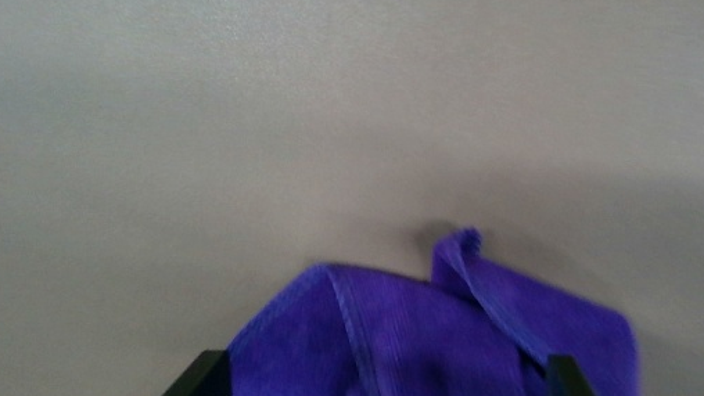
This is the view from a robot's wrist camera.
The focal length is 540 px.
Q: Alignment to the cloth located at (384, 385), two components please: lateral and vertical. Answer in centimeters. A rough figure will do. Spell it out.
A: left zero centimetres and down one centimetre
